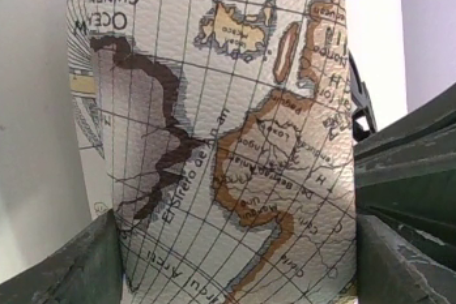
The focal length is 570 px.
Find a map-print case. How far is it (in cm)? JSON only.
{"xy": [226, 172], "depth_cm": 12.6}
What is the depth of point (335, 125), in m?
0.13
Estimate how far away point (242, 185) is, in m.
0.13
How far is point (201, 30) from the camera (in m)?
0.12
